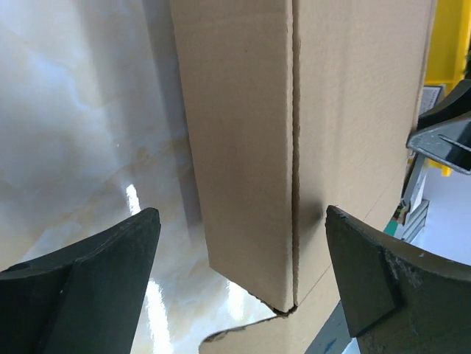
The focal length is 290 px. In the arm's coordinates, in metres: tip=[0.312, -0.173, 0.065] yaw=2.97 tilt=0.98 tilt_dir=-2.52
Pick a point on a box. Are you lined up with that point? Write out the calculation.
Box: pixel (302, 88)
Spot straight below the gripper: (241, 214)
Error right in the picture ≈ -0.001 m
Error up in the picture ≈ 0.060 m
Picture right, in the arm's axes = (cos(yaw), sin(yaw)) = (cos(2.97), sin(2.97)) = (-0.985, 0.171)
Picture up, in the arm's axes = (-sin(yaw), cos(yaw)) = (-0.171, -0.985)
Move = error right · picture right + error up · picture up = -0.001 · (-0.985, 0.171) + 0.060 · (-0.171, -0.985) = (-0.009, -0.059) m
New position = tip + move = (0.312, -0.173) + (-0.009, -0.059) = (0.303, -0.232) m
Length of the move = √((-0.009)² + (-0.059)²) = 0.060 m
Lined up (within 0.02 m)? 0.060 ≥ 0.02, so no
